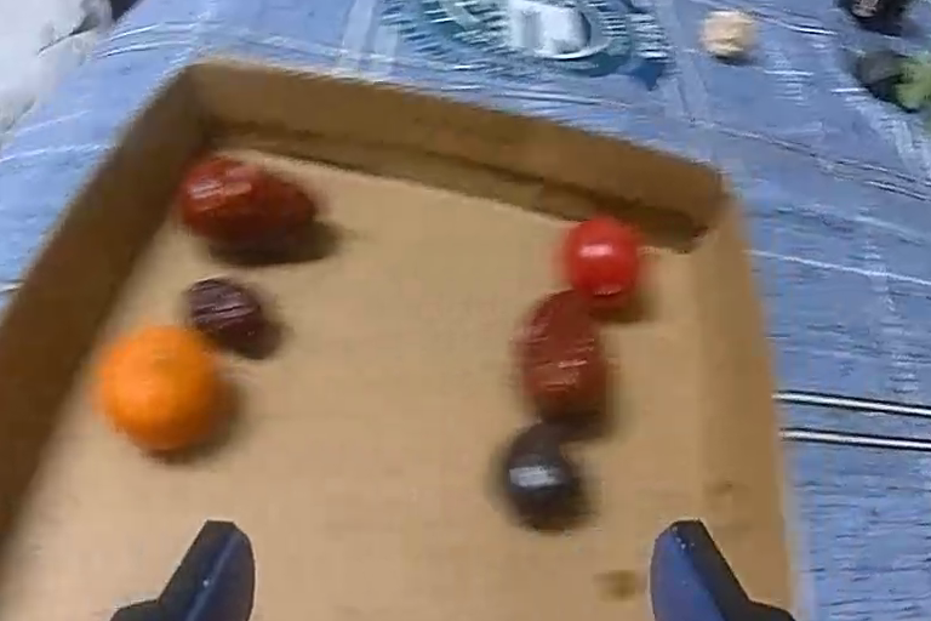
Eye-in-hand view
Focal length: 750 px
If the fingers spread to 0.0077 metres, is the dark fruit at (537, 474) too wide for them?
yes
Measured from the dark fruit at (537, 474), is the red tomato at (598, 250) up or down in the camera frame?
up
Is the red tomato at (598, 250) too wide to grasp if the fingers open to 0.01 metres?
yes
